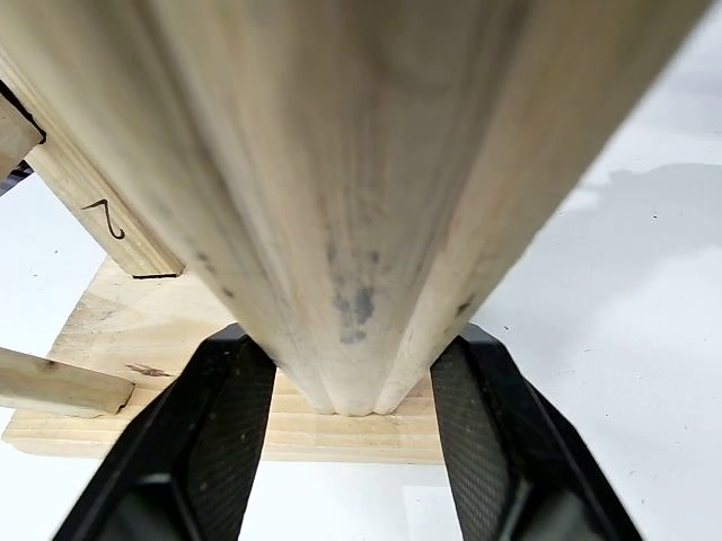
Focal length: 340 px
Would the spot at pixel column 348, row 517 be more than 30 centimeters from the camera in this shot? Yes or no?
no
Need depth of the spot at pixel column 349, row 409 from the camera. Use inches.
4.8 inches
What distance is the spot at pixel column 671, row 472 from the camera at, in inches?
5.9 inches
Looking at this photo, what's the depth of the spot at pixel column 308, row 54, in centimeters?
2.8 centimeters
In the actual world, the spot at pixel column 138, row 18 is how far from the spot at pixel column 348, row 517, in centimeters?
16.3 centimeters
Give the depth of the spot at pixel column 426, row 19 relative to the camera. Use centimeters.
2.7 centimeters
